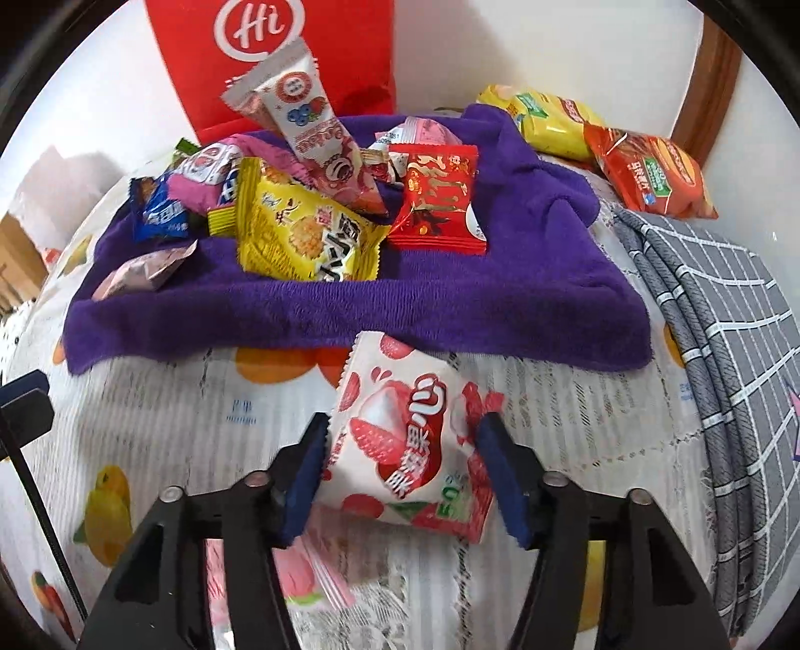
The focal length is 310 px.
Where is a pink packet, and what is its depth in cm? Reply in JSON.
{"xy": [404, 461], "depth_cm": 9.1}
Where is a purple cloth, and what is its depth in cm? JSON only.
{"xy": [543, 294], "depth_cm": 11.3}
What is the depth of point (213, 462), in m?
0.111
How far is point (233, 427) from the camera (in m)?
0.120
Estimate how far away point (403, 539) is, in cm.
10.0
